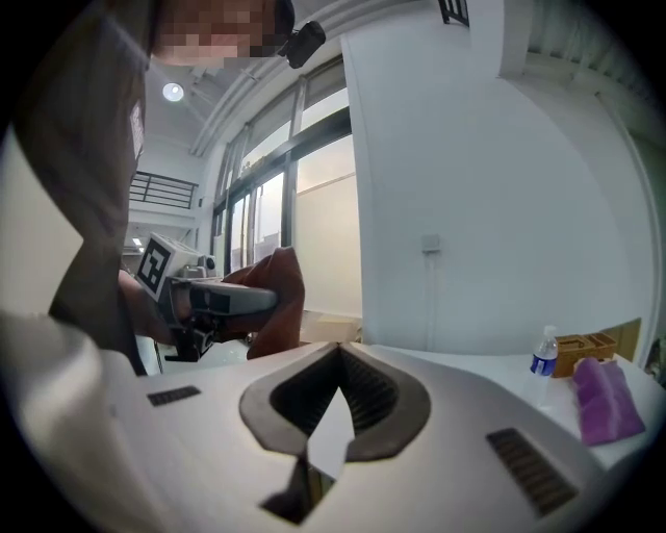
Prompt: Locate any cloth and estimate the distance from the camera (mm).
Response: (288, 297), 163 millimetres

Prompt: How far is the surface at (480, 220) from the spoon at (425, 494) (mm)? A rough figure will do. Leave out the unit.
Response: No spoon visible

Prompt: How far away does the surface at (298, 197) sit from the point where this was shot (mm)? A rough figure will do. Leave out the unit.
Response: 1525

